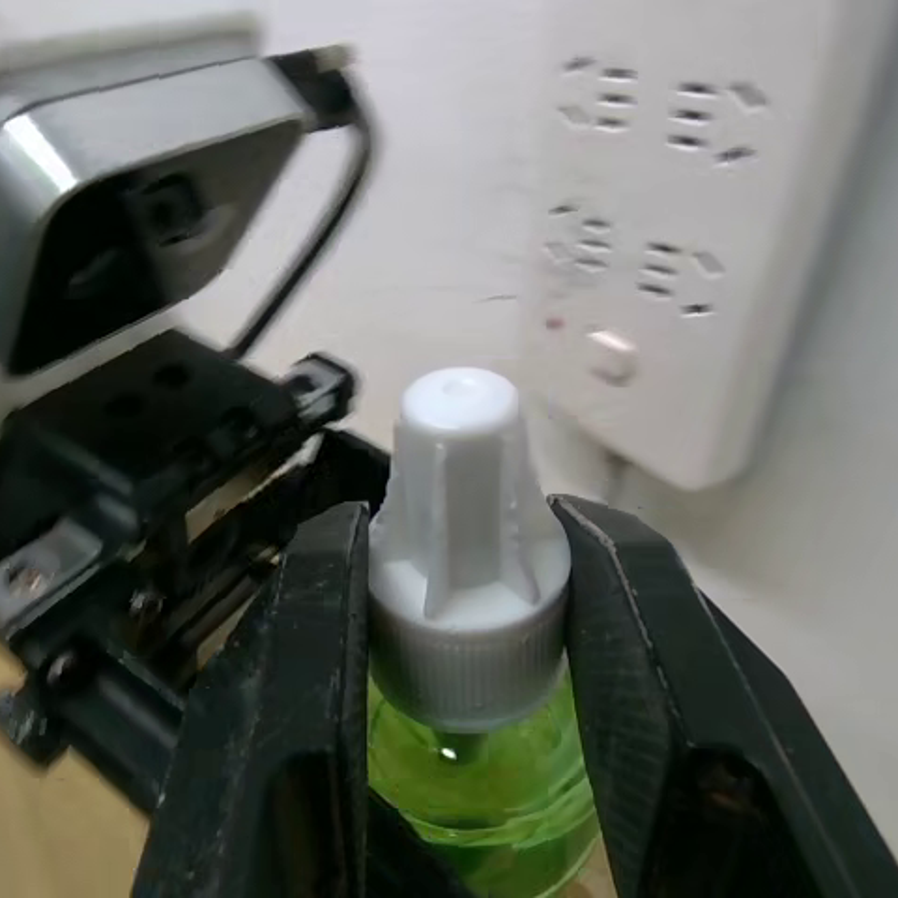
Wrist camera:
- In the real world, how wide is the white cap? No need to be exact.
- around 0.02 m
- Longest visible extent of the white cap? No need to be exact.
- around 0.04 m
